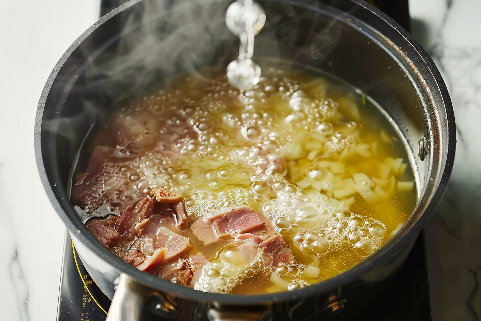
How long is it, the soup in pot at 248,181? ~8.5 in
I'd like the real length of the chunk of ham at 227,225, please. ~1.6 in
